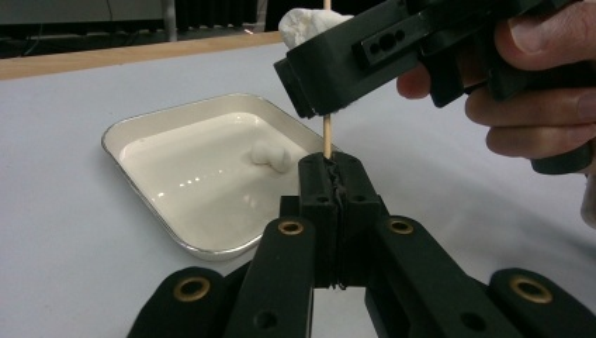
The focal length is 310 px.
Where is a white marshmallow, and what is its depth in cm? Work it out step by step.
Position in the image: (267, 154)
Endpoints: (251, 149), (290, 162)
Apparent size = sqrt((290 - 251)^2 + (162 - 149)^2) = 41 px
True size: about 3.5 cm
Depth = focal length * true size / apparent size = 310 * 3.5 / 41 = 26.5 cm
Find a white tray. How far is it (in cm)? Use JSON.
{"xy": [179, 148], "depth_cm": 24.7}
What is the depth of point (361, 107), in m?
0.373
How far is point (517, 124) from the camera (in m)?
0.147
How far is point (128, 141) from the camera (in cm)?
23.6
